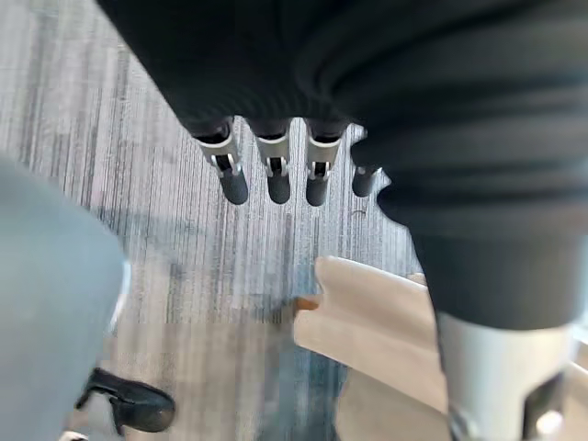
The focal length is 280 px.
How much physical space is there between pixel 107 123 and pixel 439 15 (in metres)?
0.596

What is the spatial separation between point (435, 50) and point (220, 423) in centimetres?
67.5

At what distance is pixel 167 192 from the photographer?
0.520 meters

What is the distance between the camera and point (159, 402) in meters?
0.457

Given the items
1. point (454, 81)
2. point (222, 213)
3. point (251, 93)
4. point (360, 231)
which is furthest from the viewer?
point (360, 231)

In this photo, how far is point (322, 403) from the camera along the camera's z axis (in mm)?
627

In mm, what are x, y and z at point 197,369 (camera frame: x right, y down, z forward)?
(-201, 270, 535)

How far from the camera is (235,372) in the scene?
0.560m

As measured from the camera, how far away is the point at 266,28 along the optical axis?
60 millimetres

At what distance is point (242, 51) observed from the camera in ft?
0.220

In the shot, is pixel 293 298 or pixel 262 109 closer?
pixel 262 109

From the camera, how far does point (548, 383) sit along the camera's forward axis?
0.062 meters

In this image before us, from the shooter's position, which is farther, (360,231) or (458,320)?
(360,231)

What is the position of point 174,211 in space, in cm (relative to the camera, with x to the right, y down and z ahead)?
(-24.0, -3.2, 52.4)

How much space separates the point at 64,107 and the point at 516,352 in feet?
2.129

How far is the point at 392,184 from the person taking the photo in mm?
67

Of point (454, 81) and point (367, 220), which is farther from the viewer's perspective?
point (367, 220)

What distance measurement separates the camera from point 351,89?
2.38 inches

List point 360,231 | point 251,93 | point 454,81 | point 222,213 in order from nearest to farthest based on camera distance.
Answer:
point 454,81
point 251,93
point 222,213
point 360,231

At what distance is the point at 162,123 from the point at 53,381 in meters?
0.474

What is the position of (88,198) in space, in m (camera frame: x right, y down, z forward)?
(-0.367, -0.052, 0.480)

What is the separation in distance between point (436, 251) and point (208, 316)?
1.807 feet

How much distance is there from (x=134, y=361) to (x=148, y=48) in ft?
1.899
